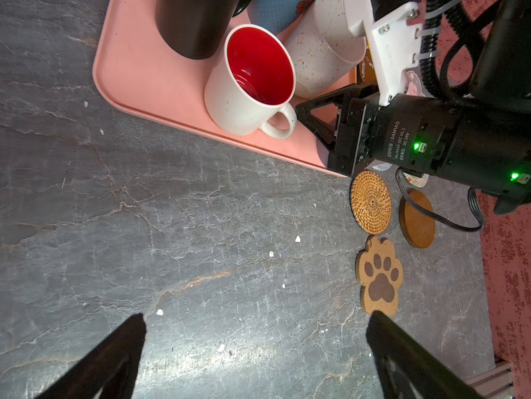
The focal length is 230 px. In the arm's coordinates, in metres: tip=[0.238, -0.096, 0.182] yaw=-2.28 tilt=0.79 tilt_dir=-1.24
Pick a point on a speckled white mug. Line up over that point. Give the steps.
Speckled white mug: pixel (324, 49)
Spot straight below the gripper: (180, 276)
Error right in the picture ≈ 0.136 m
Error up in the picture ≈ 0.243 m
Picture right, in the arm's axes = (cos(yaw), sin(yaw)) = (cos(-2.28), sin(-2.28)) = (-0.651, -0.759)
Picture up, in the arm's axes = (-sin(yaw), cos(yaw)) = (0.759, -0.651)
Move = error right × picture right + error up × picture up = 0.136 × (-0.651, -0.759) + 0.243 × (0.759, -0.651) = (0.096, -0.261) m
Target = tip + move = (0.238, -0.096) + (0.096, -0.261) = (0.334, -0.357) m
Length of the move = √(0.096² + (-0.261)²) = 0.278 m
Lined up before the move (within 0.02 m)? 0.278 ≥ 0.02, so no
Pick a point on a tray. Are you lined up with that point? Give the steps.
Tray: pixel (150, 82)
Spot straight below the gripper: (180, 276)
Error right in the picture ≈ -0.045 m
Error up in the picture ≈ 0.203 m
Picture right, in the arm's axes = (cos(yaw), sin(yaw)) = (cos(-2.28), sin(-2.28)) = (-0.651, -0.759)
Picture up, in the arm's axes = (-sin(yaw), cos(yaw)) = (0.759, -0.651)
Move = error right × picture right + error up × picture up = -0.045 × (-0.651, -0.759) + 0.203 × (0.759, -0.651) = (0.183, -0.098) m
Target = tip + move = (0.238, -0.096) + (0.183, -0.098) = (0.421, -0.194) m
Length of the move = √(0.183² + (-0.098)²) = 0.208 m
Lined up (within 0.02 m)? 0.208 ≥ 0.02, so no
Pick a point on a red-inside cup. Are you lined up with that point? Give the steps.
Red-inside cup: pixel (259, 62)
Spot straight below the gripper: (180, 276)
Error right in the picture ≈ 0.070 m
Error up in the picture ≈ 0.232 m
Picture right, in the arm's axes = (cos(yaw), sin(yaw)) = (cos(-2.28), sin(-2.28)) = (-0.651, -0.759)
Picture up, in the arm's axes = (-sin(yaw), cos(yaw)) = (0.759, -0.651)
Move = error right × picture right + error up × picture up = 0.070 × (-0.651, -0.759) + 0.232 × (0.759, -0.651) = (0.131, -0.204) m
Target = tip + move = (0.238, -0.096) + (0.131, -0.204) = (0.369, -0.300) m
Length of the move = √(0.131² + (-0.204)²) = 0.242 m
Lined up (within 0.02 m)? 0.242 ≥ 0.02, so no
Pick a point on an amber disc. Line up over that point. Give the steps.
Amber disc: pixel (369, 191)
Spot straight below the gripper: (180, 276)
Error right in the picture ≈ 0.320 m
Error up in the picture ≈ 0.117 m
Picture right, in the arm's axes = (cos(yaw), sin(yaw)) = (cos(-2.28), sin(-2.28)) = (-0.651, -0.759)
Picture up, in the arm's axes = (-sin(yaw), cos(yaw)) = (0.759, -0.651)
Move = error right × picture right + error up × picture up = 0.320 × (-0.651, -0.759) + 0.117 × (0.759, -0.651) = (-0.120, -0.319) m
Target = tip + move = (0.238, -0.096) + (-0.120, -0.319) = (0.118, -0.415) m
Length of the move = √((-0.120)² + (-0.319)²) = 0.341 m
Lined up before the move (within 0.02 m)? 0.341 ≥ 0.02, so no
